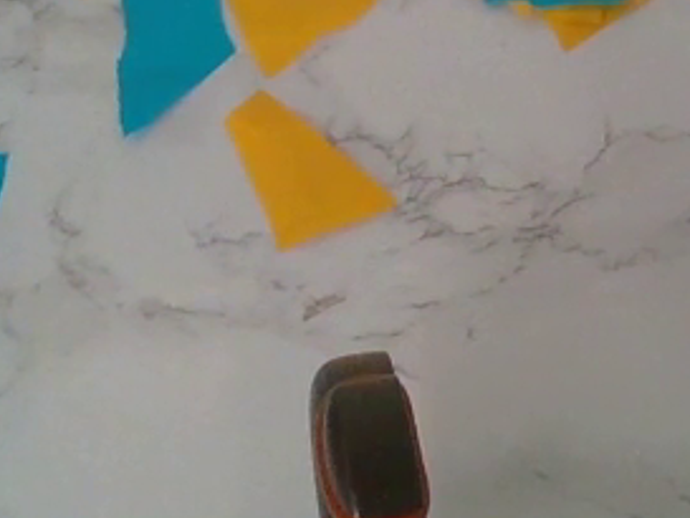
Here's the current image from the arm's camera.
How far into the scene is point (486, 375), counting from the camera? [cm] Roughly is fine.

Approximately 29 cm.

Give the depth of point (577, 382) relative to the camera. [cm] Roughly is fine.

Approximately 29 cm.

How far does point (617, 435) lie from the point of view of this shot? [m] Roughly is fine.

Approximately 0.28 m.

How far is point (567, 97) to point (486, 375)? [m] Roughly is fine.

Approximately 0.09 m.

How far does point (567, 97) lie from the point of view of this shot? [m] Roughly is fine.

Approximately 0.31 m.

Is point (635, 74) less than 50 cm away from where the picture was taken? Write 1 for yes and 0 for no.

1

